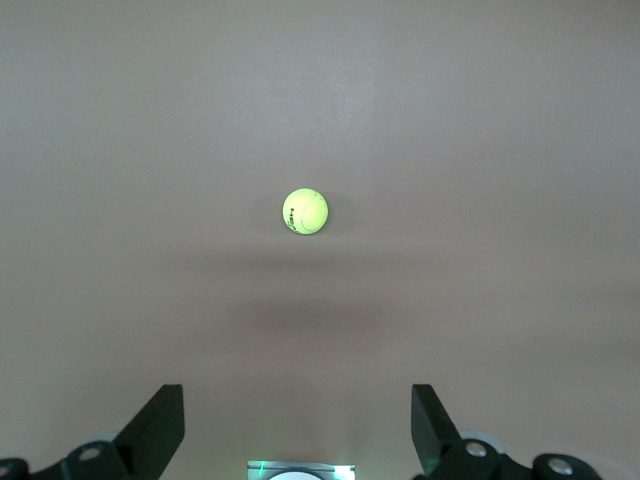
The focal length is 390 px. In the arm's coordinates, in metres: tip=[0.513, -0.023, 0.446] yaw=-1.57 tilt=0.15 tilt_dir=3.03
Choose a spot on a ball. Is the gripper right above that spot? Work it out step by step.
Ball: at (305, 212)
Going straight down, the gripper lands at: (320, 221)
Error right in the picture ~ -0.020 m
Error up in the picture ~ 0.016 m
Picture right, in the arm's axes = (cos(yaw), sin(yaw)) = (cos(-1.57), sin(-1.57)) = (0.001, -1.000)
Picture up, in the arm's axes = (-sin(yaw), cos(yaw)) = (1.000, 0.001)
Move = error right * picture right + error up * picture up = -0.020 * (0.001, -1.000) + 0.016 * (1.000, 0.001) = (0.016, 0.020) m
Goal = tip + move = (0.513, -0.023) + (0.016, 0.020) = (0.529, -0.003) m
Distance to move = sqrt(0.016**2 + 0.020**2) = 0.026 m
Lined up (within 0.02 m)? 0.026 >= 0.02, so no
